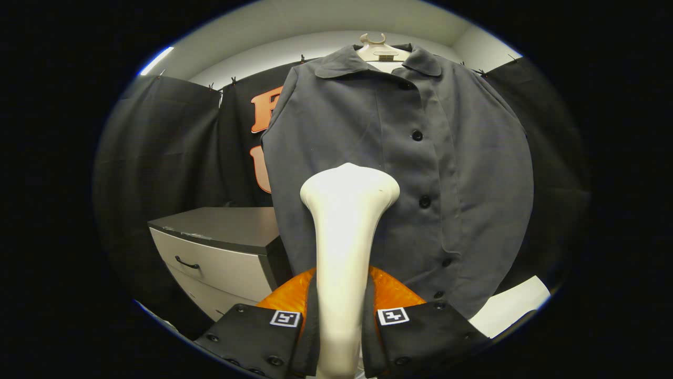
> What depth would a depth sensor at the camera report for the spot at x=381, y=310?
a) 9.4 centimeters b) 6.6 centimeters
b) 6.6 centimeters
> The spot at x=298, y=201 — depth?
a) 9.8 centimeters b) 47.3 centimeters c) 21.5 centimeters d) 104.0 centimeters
c) 21.5 centimeters
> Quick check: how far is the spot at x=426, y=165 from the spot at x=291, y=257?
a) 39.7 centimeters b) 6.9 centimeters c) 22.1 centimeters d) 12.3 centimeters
c) 22.1 centimeters
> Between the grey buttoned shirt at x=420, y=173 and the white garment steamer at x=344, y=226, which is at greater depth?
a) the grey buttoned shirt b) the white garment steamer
a) the grey buttoned shirt
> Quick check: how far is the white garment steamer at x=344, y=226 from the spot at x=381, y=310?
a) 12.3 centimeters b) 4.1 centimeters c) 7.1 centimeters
c) 7.1 centimeters
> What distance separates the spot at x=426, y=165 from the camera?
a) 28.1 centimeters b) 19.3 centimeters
b) 19.3 centimeters
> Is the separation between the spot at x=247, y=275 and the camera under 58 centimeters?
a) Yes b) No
a) Yes
